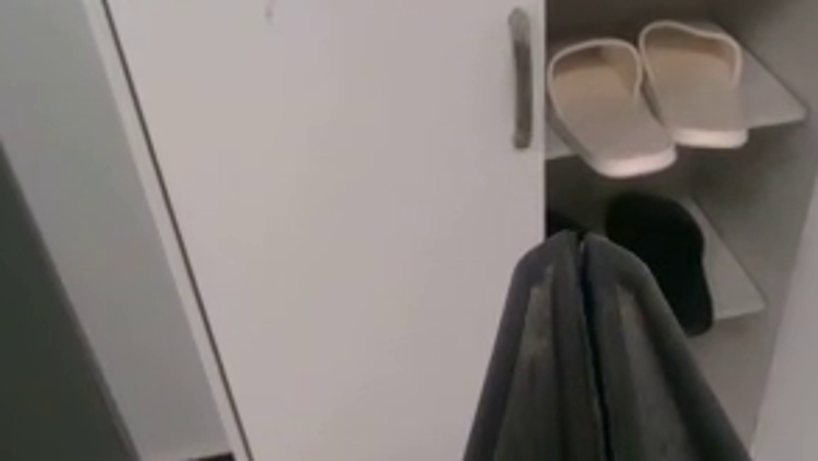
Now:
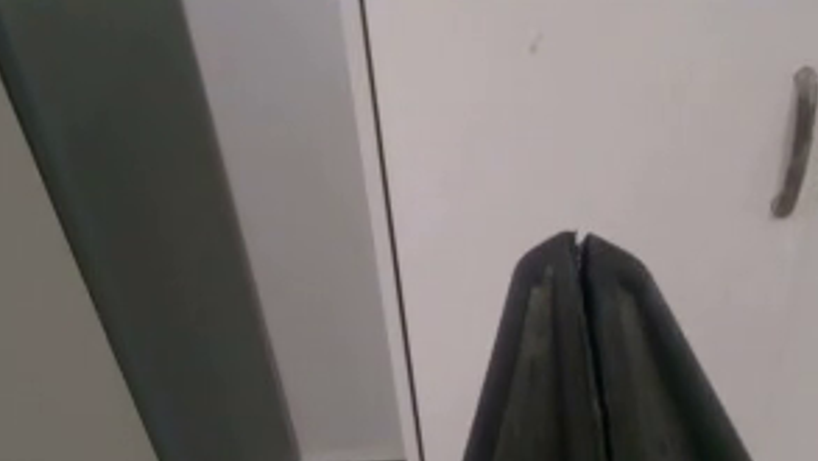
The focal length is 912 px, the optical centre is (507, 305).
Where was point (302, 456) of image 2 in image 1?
[142, 460]
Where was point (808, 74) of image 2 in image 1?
[519, 15]
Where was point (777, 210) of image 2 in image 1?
[517, 143]
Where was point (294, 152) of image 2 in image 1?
[82, 152]
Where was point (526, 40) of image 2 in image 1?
[260, 6]
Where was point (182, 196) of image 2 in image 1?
out of view
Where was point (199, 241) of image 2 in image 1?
out of view
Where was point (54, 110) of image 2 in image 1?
out of view
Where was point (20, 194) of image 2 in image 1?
out of view
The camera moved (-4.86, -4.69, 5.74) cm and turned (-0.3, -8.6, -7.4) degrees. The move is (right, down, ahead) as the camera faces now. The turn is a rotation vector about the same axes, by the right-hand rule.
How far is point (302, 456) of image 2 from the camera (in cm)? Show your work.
In image 1: (142, 460)
Lens distortion: small
Without the rotation = (142, 460) rotated by (0.3, 8.6, 7.4) degrees = (277, 410)
Disparity in y = 410 - 456 = -46 px
Pixels from centre = 410 - 305 = 105 px
Depth = (focal length * move down - pixels from centre * move ahead) / disparity = (912 * (-4.69) - 105 * 5.74) / (-46) = (-4277.28 - 602.7) / (-46) = -4879.98 / (-46) = 106.1 cm
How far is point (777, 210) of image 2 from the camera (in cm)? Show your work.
In image 1: (517, 143)
Lens distortion: small
Without the rotation = (517, 143) rotated by (0.3, 8.6, 7.4) degrees = (676, 147)
Disparity in x = 676 - 777 = -101 px
Pixels from centre = 676 - 507 = 169 px
Depth = (focal length * move right - pixels from centre * move ahead) / disparity = (912 * (-4.86) - 169 * 5.74) / (-101) = (-4432.32 - 970.06) / (-101) = -5402.38 / (-101) = 53.5 cm
